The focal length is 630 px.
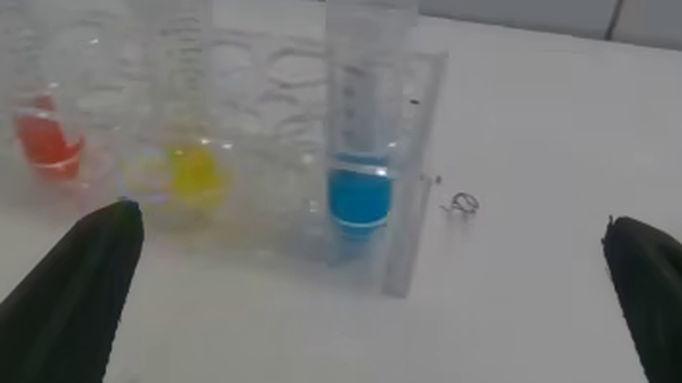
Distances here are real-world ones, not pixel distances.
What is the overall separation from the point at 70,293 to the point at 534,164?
11.69 inches

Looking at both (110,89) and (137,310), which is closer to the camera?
(137,310)

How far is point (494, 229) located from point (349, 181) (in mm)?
95

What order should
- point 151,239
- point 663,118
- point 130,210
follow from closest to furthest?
point 130,210 < point 151,239 < point 663,118

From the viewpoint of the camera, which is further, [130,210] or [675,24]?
[675,24]

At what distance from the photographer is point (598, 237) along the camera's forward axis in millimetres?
308

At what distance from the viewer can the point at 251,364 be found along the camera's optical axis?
0.813 feet

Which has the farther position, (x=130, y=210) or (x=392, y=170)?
(x=392, y=170)

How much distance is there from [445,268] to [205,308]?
111 mm

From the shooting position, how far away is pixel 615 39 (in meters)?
0.45

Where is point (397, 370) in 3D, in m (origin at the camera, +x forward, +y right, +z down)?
(0.248, 0.023, 0.072)

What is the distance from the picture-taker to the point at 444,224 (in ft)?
1.02

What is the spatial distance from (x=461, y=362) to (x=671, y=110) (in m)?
0.24

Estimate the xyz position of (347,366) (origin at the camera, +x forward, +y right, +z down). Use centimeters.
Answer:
(24.8, 0.3, 7.1)

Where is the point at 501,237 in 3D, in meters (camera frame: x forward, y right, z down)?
(0.305, 0.078, 0.023)

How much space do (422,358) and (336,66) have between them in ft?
0.40

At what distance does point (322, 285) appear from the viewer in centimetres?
27.9

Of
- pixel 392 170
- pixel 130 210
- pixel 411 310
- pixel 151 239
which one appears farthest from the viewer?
pixel 151 239

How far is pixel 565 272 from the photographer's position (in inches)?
11.44

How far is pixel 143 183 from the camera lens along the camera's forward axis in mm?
309

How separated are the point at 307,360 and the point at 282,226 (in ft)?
0.24

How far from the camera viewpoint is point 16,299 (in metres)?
0.09

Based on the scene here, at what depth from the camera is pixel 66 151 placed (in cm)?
29.0
